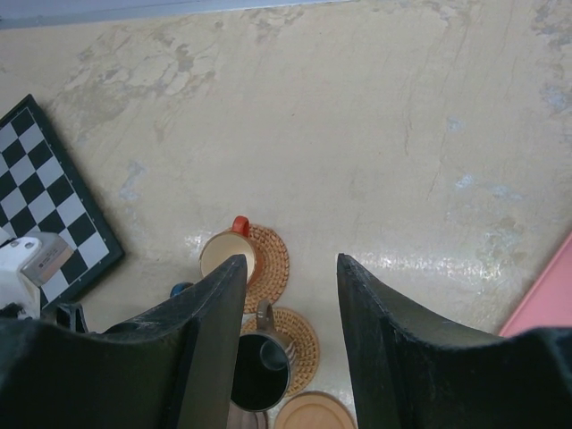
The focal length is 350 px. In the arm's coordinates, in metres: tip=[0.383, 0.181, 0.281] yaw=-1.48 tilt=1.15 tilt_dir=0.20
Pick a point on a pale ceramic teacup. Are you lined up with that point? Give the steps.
Pale ceramic teacup: at (233, 241)
Going straight down, the gripper lands at: (347, 293)
Gap right in the picture ≈ -0.111 m
Gap up in the picture ≈ 0.051 m
Picture right, in the arm's axes = (cos(yaw), sin(yaw)) = (cos(-1.48), sin(-1.48)) = (0.091, -0.996)
Picture up, in the arm's axes = (-sin(yaw), cos(yaw)) = (0.996, 0.091)
Move = gap right × picture right + gap up × picture up = -0.111 × (0.091, -0.996) + 0.051 × (0.996, 0.091) = (0.041, 0.115) m
Goal = tip + move = (0.383, 0.181) + (0.041, 0.115) = (0.424, 0.296) m
Length of the move = √(0.041² + 0.115²) = 0.122 m
Lined up (within 0.02 m)? 0.122 ≥ 0.02, so no
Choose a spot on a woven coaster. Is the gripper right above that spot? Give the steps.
Woven coaster: at (290, 323)
Going straight down, the gripper lands at: (347, 293)
Gap right in the picture ≈ -0.064 m
Gap up in the picture ≈ -0.034 m
Picture right, in the arm's axes = (cos(yaw), sin(yaw)) = (cos(-1.48), sin(-1.48)) = (0.091, -0.996)
Picture up, in the arm's axes = (-sin(yaw), cos(yaw)) = (0.996, 0.091)
Move = gap right × picture right + gap up × picture up = -0.064 × (0.091, -0.996) + (-0.034) × (0.996, 0.091) = (-0.040, 0.061) m
Goal = tip + move = (0.383, 0.181) + (-0.040, 0.061) = (0.343, 0.242) m
Length of the move = √((-0.040)² + 0.061²) = 0.073 m
Lined up (within 0.02 m)? 0.073 ≥ 0.02, so no
